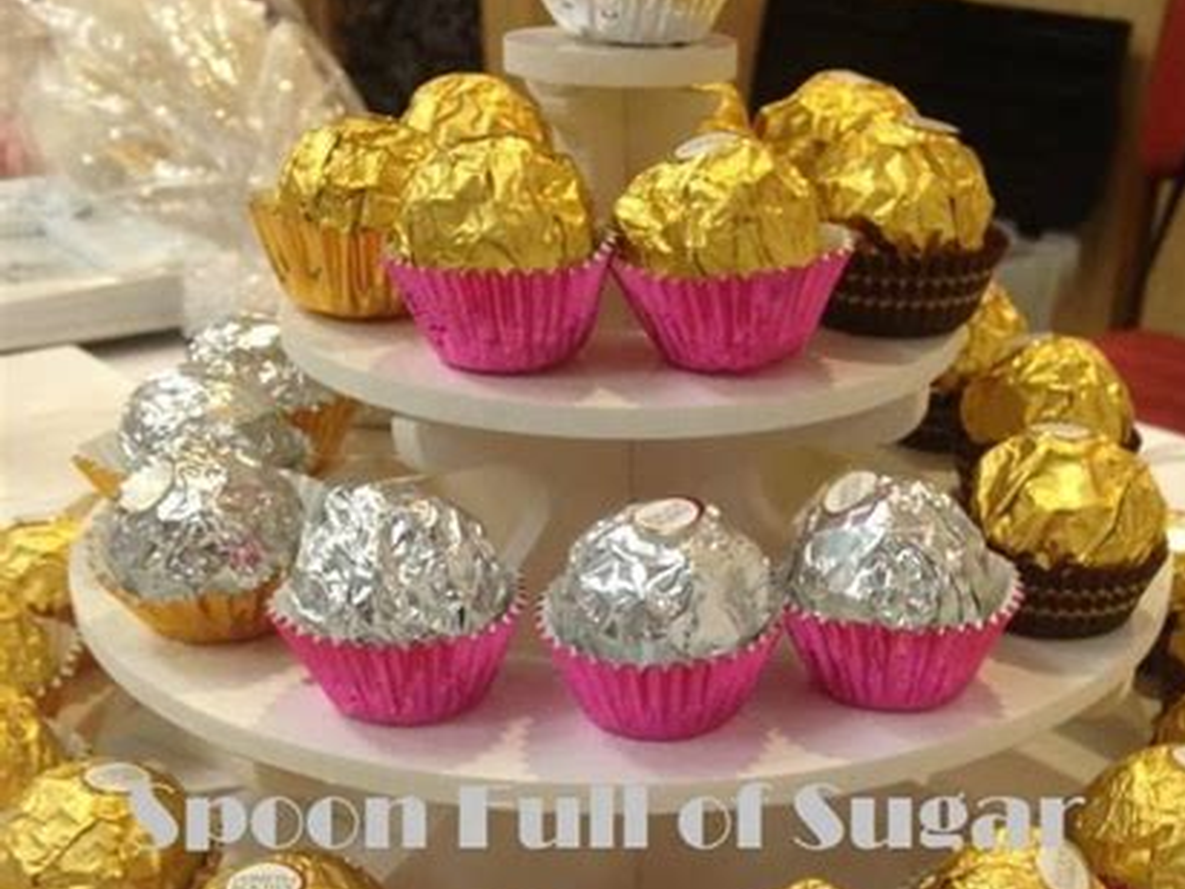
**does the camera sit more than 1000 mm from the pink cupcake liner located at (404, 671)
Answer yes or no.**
no

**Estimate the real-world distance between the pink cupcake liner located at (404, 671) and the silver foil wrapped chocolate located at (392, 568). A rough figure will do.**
about 15 mm

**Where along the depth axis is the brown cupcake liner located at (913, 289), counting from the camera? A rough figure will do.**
about 459 mm

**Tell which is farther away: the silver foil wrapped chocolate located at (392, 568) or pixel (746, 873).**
pixel (746, 873)

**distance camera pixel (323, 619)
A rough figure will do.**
about 421 mm

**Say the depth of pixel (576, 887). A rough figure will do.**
about 511 mm

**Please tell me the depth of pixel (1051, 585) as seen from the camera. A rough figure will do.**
about 461 mm

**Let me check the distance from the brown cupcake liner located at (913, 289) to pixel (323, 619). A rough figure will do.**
about 111 mm

